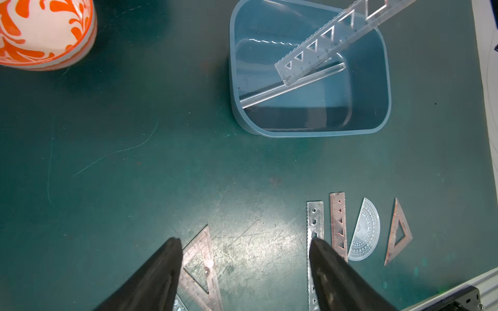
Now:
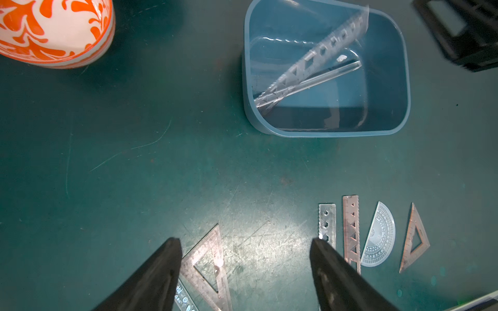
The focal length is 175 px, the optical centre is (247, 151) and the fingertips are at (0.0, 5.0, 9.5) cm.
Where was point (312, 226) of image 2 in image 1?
[301, 223]
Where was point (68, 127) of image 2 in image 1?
[49, 131]
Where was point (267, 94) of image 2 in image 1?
[253, 95]
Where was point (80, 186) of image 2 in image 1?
[63, 192]
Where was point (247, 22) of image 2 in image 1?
[232, 24]
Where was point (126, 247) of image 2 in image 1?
[113, 253]
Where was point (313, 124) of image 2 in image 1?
[300, 124]
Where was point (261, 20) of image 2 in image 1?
[246, 22]
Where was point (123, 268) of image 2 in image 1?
[110, 273]
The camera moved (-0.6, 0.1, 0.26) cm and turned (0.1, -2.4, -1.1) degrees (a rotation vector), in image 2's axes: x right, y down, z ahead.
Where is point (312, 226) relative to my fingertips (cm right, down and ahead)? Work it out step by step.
In image 1: (301, 223)
Lens distortion: small
Without the rotation = (301, 223) rotated by (-0.1, 2.4, 1.1) degrees = (308, 225)
Disparity in x = 308 - 312 = -4 px, too small to triangulate
Estimated depth ~ 27.2 cm
Right of the camera ~ 10.2 cm
Down from the camera ~ 10.9 cm
From the fingertips = (right, down, depth) - fingertips = (10.2, 10.9, 27.2) - (0.0, 5.0, 9.5) = (10.2, 5.9, 17.7) cm
Would the fingertips close on that exact spot? no
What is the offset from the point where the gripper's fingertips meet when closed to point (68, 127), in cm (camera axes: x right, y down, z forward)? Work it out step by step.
In image 1: (49, 131)
Lens distortion: small
Without the rotation = (49, 131) rotated by (-0.1, 2.4, 1.1) degrees = (65, 129)
Disparity in x = 65 - 68 = -3 px, too small to triangulate
Estimated depth ~ 20.2 cm
Right of the camera ~ -20.8 cm
Down from the camera ~ -2.6 cm
From the fingertips = (right, down, depth) - fingertips = (-20.8, -2.6, 20.2) - (0.0, 5.0, 9.5) = (-20.8, -7.6, 10.7) cm
Would the fingertips close on that exact spot? no
